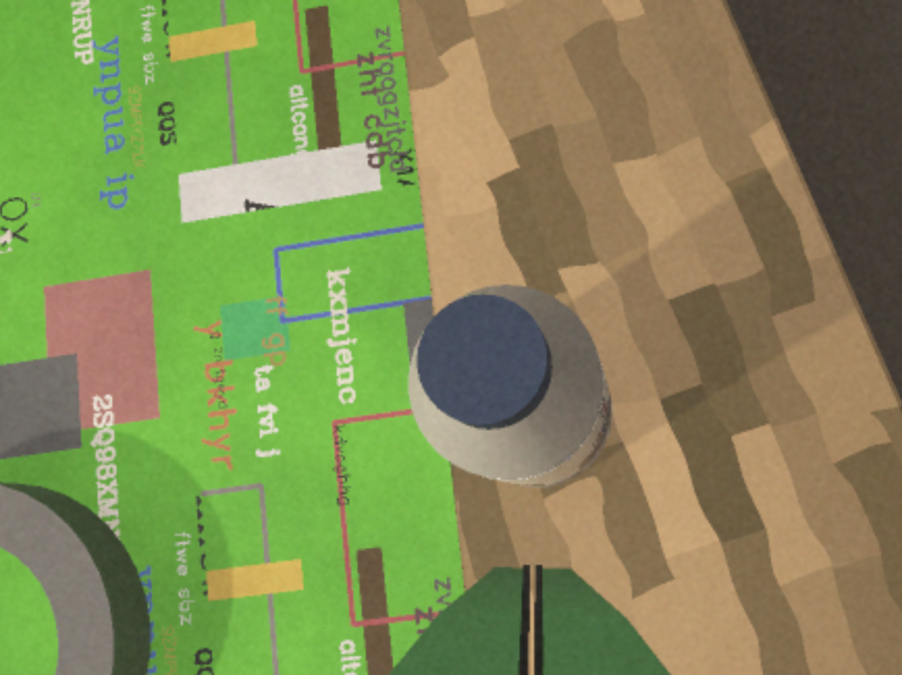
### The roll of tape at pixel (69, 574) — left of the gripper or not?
Yes

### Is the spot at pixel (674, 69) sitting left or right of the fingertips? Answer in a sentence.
For alignment with the spot at pixel (674, 69), the direction of travel is right.

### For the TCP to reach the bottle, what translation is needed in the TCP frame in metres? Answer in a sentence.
The displacement from the fingertips to the bottle in the end-effector frame is 0.005 m to the left, 0.007 m up and 0.085 m forward.

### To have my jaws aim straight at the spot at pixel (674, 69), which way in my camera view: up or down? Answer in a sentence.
In the gripper's camera frame, the direction toward the spot at pixel (674, 69) is up.

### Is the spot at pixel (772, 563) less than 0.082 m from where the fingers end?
No

